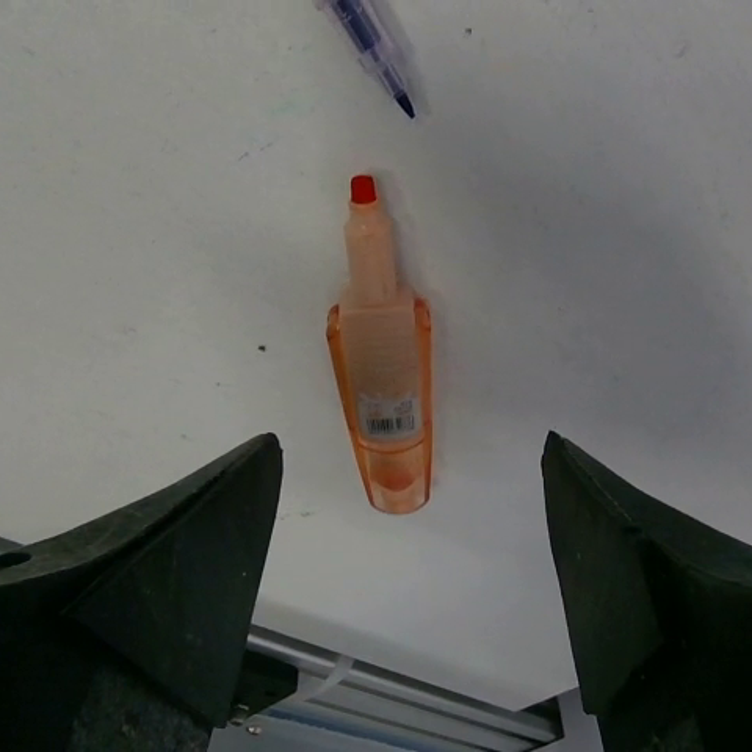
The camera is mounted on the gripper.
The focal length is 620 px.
the red cap at pixel (364,187) horizontal offset from tool tip: Left: 9 mm
the red cap at pixel (364,187) forward separation from fingertips along the approach axis: 36 mm
